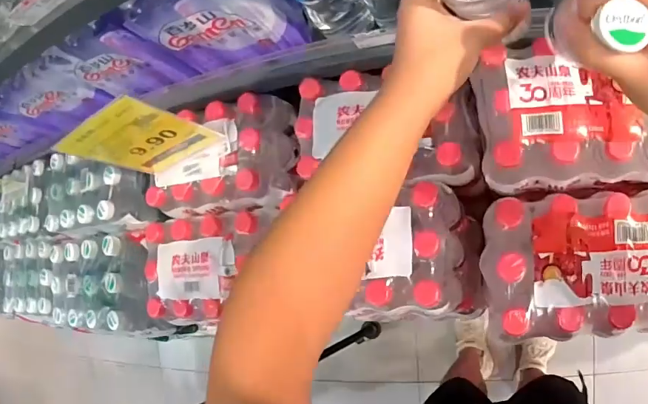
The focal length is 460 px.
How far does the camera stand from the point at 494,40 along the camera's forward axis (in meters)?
0.301

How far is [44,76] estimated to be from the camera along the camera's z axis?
61.0 centimetres

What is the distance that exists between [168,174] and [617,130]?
2.081 feet

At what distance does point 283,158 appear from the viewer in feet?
2.280

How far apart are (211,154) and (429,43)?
1.397 ft

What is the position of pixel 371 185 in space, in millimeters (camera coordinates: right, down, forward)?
(35, -12, 330)

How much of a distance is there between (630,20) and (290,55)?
46.9 cm

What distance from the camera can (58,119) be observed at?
79.2cm

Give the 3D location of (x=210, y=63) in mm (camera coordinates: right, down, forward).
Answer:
(-169, -199, 625)

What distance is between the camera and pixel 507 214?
471mm

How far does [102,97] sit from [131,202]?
0.188 meters

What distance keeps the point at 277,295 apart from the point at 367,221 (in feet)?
0.287

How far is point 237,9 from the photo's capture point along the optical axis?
493 millimetres

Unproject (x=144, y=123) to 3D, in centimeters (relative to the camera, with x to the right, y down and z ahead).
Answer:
(-22.7, -10.0, 53.4)

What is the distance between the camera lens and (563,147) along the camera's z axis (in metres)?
0.427

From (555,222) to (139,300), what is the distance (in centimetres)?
65.8

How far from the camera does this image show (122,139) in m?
0.562

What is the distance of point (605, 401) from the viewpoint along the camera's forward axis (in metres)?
1.256
